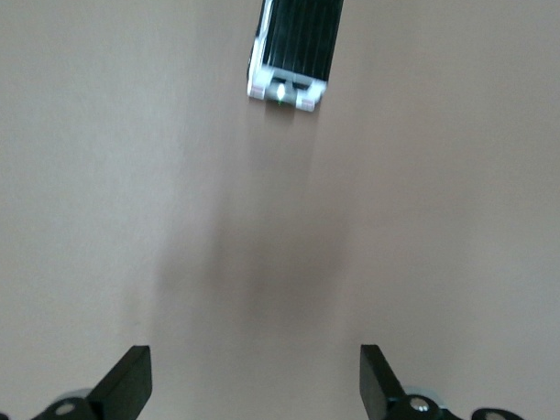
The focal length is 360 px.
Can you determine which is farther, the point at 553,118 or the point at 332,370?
the point at 553,118

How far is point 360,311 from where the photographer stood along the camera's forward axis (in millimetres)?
280

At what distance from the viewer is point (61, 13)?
229mm

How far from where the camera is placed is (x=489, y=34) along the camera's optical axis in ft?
0.954

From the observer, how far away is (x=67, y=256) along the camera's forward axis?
0.236m

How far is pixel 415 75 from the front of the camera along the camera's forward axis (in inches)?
11.02

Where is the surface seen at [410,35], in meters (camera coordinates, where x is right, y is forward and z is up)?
(0.101, 0.277, 0.136)

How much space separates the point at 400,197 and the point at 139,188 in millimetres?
196

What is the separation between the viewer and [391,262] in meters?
0.283

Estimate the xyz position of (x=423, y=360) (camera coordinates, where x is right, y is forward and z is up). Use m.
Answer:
(0.120, 0.293, -0.126)

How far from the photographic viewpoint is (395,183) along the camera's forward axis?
28.1 cm

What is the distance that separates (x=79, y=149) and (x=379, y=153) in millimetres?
215

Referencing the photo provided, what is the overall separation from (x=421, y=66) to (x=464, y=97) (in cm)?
4.5

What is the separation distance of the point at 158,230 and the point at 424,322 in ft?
0.735

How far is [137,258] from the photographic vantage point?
0.245 m

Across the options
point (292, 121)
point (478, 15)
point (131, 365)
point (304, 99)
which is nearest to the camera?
point (131, 365)

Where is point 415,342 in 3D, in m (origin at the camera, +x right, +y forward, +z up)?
(0.112, 0.290, -0.110)

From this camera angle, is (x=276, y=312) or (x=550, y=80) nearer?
(x=276, y=312)

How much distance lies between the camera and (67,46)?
9.09 inches

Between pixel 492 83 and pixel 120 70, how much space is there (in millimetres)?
288

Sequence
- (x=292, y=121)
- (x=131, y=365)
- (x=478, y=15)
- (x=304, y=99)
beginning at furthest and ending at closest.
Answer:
1. (x=478, y=15)
2. (x=292, y=121)
3. (x=304, y=99)
4. (x=131, y=365)

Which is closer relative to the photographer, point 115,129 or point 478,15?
point 115,129
